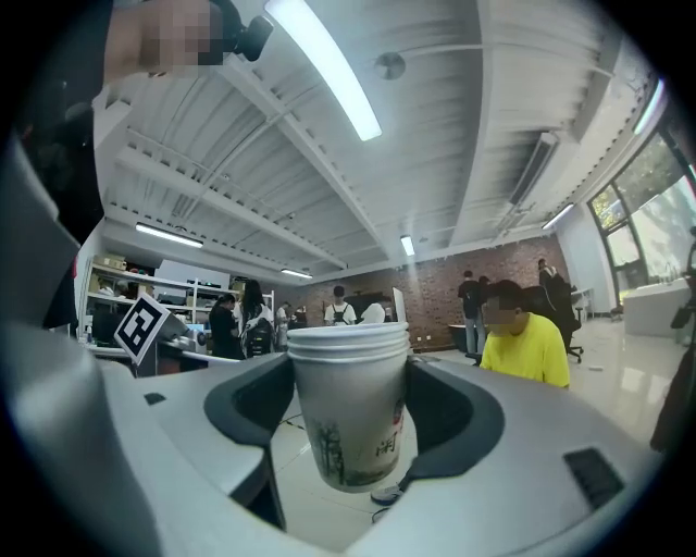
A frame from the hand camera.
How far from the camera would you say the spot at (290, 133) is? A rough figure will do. 44 inches
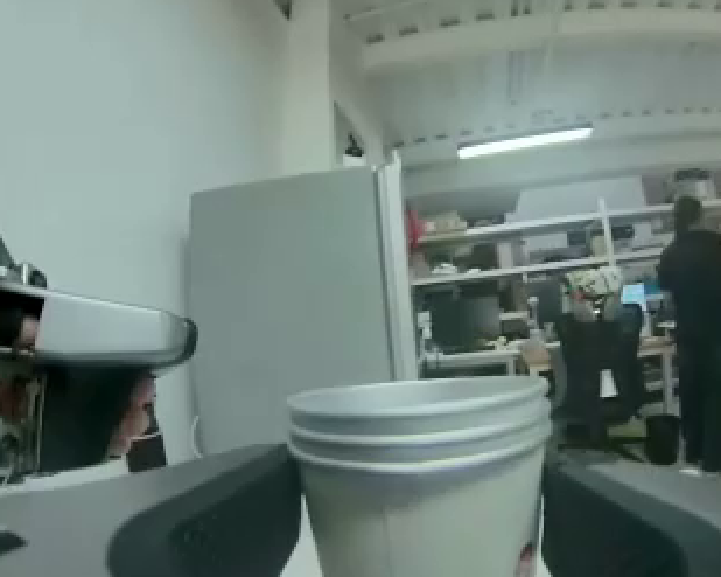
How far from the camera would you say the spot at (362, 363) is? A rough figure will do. 31 inches
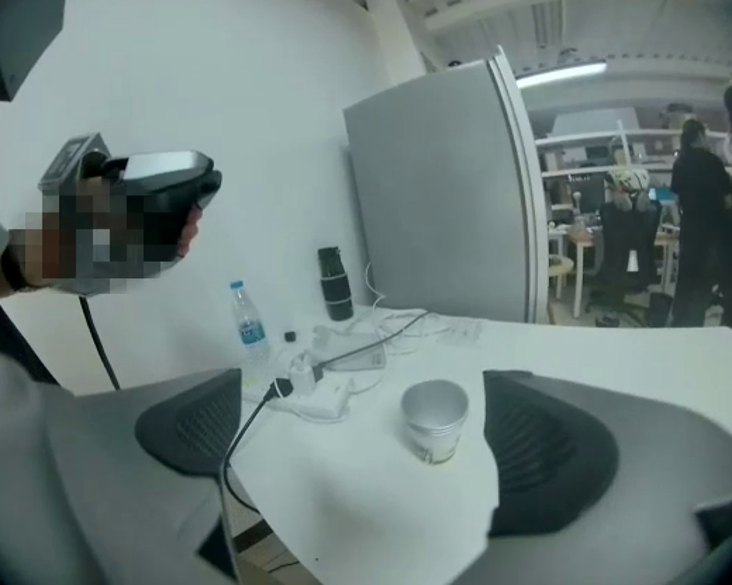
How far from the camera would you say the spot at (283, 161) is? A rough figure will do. 22 inches
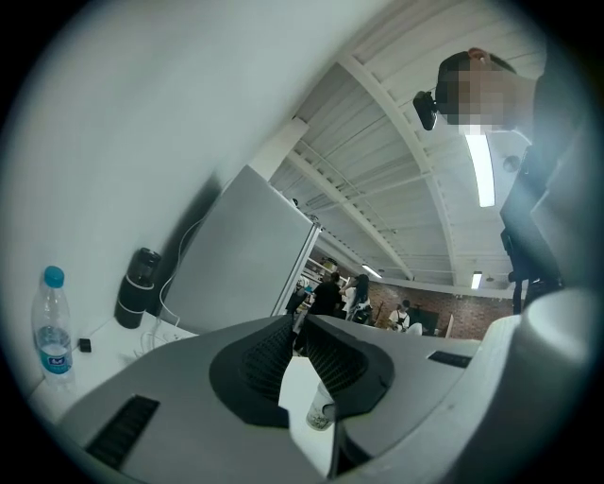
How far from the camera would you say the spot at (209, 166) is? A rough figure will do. 19 inches
